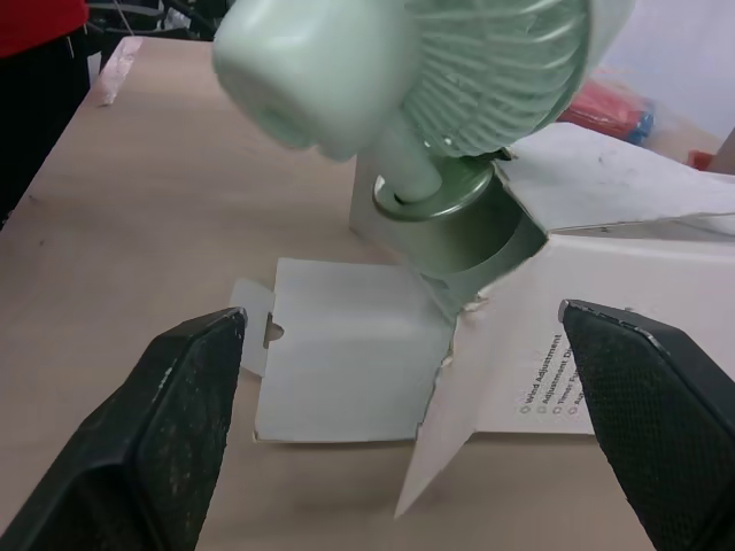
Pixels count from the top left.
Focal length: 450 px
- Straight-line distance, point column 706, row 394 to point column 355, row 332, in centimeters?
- ~19.2 cm.
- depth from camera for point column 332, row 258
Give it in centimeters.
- ~29.0 cm.
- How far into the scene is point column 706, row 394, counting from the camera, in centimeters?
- ~6.1 cm.
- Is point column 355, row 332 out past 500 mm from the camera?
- Nope.
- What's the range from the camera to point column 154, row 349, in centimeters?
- ~7.3 cm.
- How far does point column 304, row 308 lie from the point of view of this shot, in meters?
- ~0.253 m.
